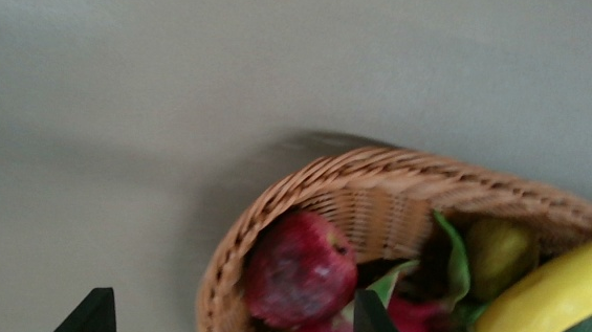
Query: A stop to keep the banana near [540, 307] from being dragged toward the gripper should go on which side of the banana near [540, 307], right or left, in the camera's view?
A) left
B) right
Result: A) left
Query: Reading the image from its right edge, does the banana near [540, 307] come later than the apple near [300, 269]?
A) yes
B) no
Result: B) no
